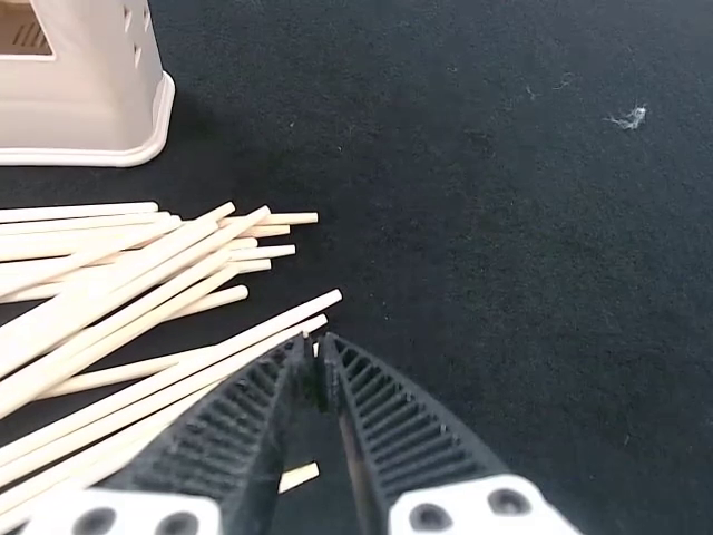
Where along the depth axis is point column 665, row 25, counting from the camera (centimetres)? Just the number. 31.9
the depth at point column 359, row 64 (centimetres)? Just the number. 28.4
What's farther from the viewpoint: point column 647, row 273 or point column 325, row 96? point column 325, row 96
